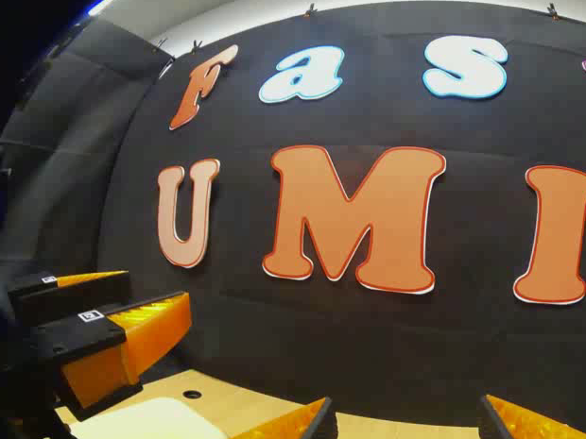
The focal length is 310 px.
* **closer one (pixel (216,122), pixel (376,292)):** Pixel (376,292).
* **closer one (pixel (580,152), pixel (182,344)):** Pixel (580,152).
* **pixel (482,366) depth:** 0.450 m.
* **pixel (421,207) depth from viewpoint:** 0.533 m.
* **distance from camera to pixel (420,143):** 0.562 m.
